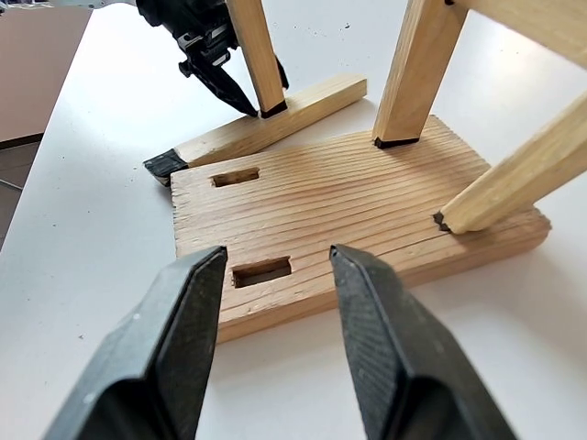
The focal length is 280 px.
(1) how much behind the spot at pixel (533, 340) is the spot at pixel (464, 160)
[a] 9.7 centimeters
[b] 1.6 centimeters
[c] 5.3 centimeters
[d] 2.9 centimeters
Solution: c
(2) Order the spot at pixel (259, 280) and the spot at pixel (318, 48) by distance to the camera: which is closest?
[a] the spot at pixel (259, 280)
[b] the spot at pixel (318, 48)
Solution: a
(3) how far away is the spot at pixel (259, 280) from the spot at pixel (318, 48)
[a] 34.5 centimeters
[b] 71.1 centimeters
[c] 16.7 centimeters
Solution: a
